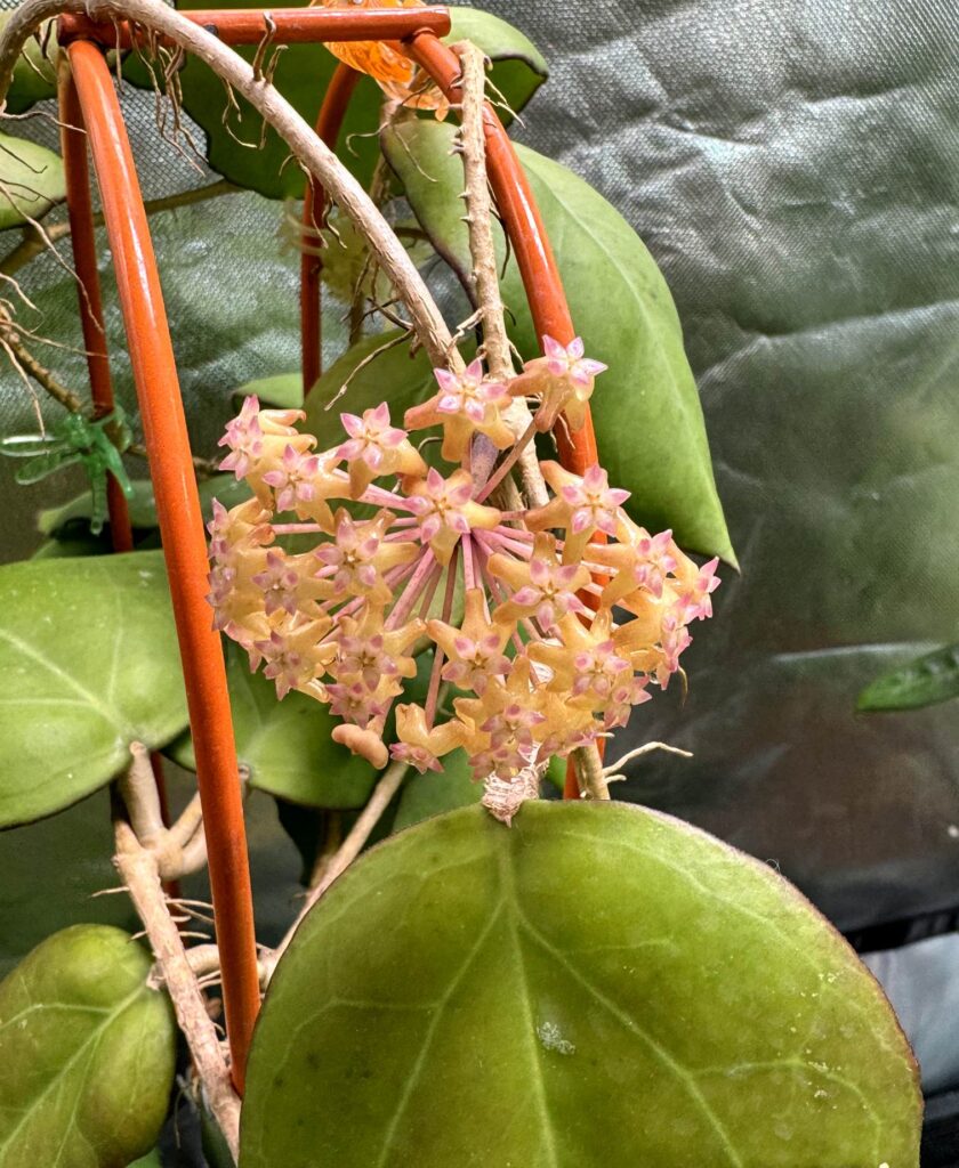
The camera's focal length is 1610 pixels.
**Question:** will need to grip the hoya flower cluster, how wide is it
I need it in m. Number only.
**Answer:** 0.066

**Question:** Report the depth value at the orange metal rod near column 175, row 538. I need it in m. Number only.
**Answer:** 0.234

